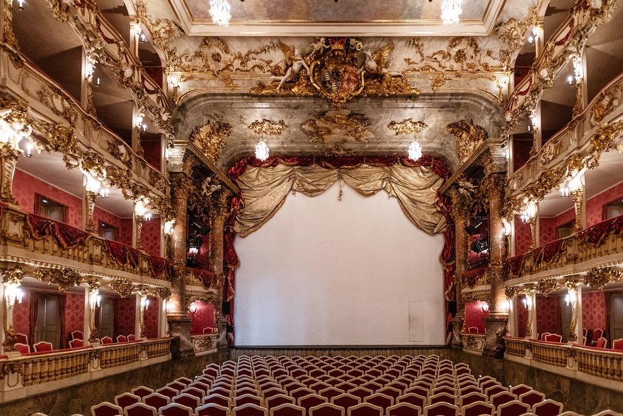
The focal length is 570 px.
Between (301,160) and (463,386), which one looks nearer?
(463,386)

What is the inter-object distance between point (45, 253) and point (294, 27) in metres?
9.66

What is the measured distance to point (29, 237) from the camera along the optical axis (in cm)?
949

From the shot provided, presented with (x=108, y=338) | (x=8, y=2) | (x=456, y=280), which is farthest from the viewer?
(x=456, y=280)

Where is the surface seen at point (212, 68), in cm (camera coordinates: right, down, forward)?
(-304, -428, 1770)

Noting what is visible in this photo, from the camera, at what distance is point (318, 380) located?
10.1 metres

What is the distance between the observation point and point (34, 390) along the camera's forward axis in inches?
371

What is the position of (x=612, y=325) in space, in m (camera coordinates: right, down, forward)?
(8.64, 3.36, 16.50)

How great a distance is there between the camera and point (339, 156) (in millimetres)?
23703

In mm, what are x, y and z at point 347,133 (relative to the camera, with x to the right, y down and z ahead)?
(1363, -2772, 21500)

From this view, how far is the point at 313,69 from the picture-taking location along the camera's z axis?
17.3 metres

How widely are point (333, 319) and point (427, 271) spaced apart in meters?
4.19

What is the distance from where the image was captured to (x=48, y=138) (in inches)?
409

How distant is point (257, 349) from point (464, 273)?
824cm

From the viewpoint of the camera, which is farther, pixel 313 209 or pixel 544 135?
pixel 313 209

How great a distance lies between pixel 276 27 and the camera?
16406 millimetres

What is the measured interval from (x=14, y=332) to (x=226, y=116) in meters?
11.9

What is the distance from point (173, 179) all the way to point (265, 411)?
1210cm

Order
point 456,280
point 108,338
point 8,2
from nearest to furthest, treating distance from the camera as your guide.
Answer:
1. point 8,2
2. point 108,338
3. point 456,280

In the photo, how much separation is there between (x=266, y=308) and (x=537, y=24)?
14.2m

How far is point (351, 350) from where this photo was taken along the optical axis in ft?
71.3

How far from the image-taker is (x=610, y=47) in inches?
493
